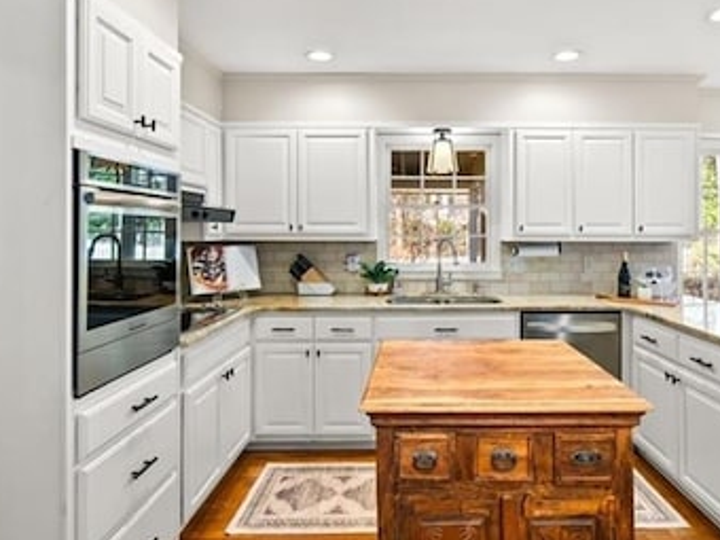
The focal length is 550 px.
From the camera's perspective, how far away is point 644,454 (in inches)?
129

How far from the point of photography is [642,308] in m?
3.31

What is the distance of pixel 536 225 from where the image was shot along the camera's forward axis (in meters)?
3.87

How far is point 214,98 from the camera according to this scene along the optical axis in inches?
152

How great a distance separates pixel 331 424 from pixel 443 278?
1.34 meters

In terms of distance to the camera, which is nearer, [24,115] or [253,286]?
[24,115]

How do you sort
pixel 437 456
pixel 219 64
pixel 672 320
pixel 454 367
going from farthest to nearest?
pixel 219 64 > pixel 672 320 > pixel 454 367 > pixel 437 456

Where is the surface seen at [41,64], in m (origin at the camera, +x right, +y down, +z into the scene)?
(-0.94, -0.62, 1.69)

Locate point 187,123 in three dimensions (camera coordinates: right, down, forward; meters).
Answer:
(-1.02, -0.89, 3.36)

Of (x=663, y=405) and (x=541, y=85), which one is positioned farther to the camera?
(x=541, y=85)

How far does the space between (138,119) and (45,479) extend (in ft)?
3.97

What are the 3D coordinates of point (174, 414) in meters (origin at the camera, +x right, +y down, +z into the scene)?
(-0.76, 0.59, 2.44)

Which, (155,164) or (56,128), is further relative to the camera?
(155,164)

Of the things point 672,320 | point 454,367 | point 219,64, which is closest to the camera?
point 454,367

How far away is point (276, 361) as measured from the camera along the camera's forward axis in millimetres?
3584

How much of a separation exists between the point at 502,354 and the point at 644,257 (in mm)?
2630

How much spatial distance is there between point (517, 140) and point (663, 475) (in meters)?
2.31

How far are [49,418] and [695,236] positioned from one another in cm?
392

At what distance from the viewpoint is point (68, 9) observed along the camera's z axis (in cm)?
168

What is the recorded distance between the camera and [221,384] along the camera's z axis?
303 centimetres

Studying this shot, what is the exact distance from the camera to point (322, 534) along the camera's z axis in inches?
105

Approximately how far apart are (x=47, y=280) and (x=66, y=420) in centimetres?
42

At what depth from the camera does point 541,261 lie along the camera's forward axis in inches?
162
